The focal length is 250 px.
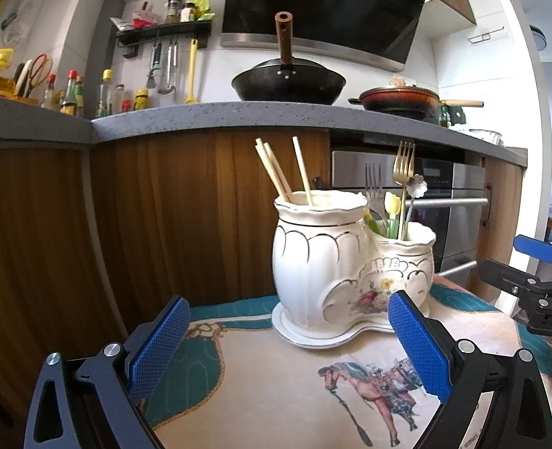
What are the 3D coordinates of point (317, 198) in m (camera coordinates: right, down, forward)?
(0.043, -0.027, 0.254)

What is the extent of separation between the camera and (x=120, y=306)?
0.427 meters

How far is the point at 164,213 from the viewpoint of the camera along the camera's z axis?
0.410 metres

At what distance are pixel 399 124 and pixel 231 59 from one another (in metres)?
0.759

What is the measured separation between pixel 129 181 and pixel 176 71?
661 mm

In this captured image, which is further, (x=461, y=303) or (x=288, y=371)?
(x=461, y=303)

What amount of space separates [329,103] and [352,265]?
2.184 ft

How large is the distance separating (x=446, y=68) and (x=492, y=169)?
2.785 feet

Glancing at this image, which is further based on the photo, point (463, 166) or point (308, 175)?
point (463, 166)

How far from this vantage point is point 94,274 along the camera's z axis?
36.4 cm

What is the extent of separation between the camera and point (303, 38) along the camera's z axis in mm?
820

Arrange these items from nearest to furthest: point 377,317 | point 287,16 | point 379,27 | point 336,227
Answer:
point 336,227, point 377,317, point 287,16, point 379,27

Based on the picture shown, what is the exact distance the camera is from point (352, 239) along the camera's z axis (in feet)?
0.634

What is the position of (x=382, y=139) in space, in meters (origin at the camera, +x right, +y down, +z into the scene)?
(0.280, -0.227, 0.586)

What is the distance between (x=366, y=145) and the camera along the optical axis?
606mm

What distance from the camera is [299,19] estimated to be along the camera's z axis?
2.449ft

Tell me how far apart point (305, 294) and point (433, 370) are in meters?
0.145

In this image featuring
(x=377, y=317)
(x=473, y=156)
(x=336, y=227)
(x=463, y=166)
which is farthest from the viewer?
(x=473, y=156)

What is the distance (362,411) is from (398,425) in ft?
0.110

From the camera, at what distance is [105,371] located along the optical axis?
53mm

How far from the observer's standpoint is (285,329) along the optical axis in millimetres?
234

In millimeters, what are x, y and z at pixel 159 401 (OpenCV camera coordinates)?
(-103, 151, 155)

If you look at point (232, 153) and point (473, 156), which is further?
point (473, 156)
